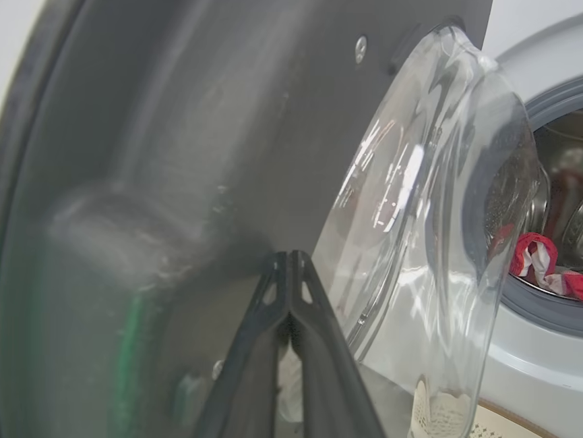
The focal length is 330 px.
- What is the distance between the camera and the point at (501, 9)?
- Roughly 36.9 centimetres
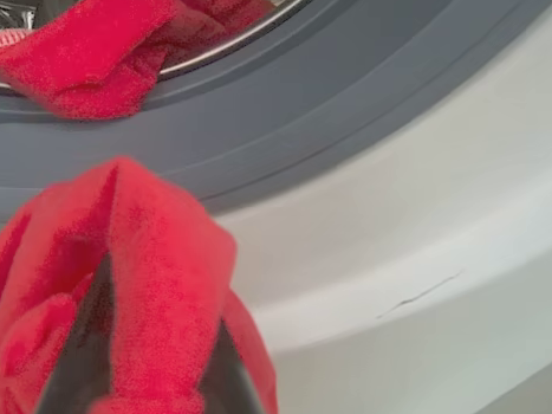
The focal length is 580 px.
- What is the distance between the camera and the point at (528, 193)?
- Roughly 24.2 centimetres
